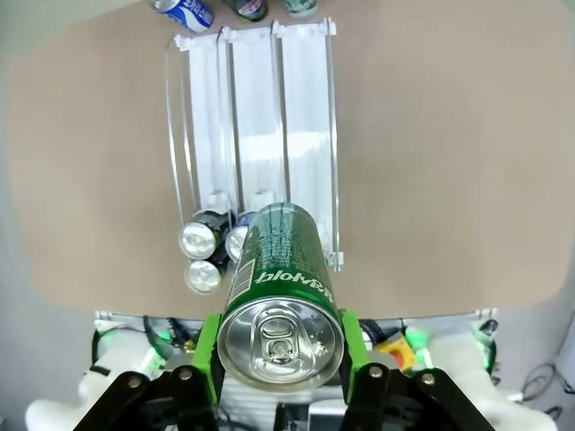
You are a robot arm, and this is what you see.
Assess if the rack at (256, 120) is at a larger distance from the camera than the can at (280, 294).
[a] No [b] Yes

[b]

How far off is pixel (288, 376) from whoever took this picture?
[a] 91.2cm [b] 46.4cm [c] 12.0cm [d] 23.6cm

[c]

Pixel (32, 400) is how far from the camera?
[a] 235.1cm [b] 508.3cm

[a]

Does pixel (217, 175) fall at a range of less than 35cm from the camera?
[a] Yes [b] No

[b]

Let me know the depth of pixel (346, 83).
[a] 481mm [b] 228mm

[a]

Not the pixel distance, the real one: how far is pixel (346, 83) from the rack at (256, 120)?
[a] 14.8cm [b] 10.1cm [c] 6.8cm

[a]

